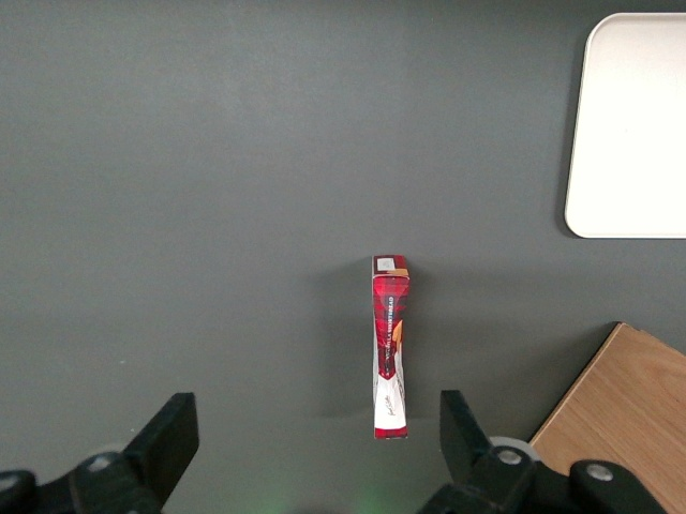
(1) Tell me the distance from the viewpoint to the red cookie box. Use centimeters. No need to be exact. Answer "not visible" if you can't see it.
Solution: 47
(2) tray visible? (yes/no)
Solution: Yes
(3) Where along the depth axis is the spot at (646, 398), counting from the camera, in centimeters? No need to be exact.
Solution: 48
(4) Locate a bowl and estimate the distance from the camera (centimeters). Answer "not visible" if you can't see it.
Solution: not visible
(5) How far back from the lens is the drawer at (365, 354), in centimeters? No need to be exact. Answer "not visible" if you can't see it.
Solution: not visible
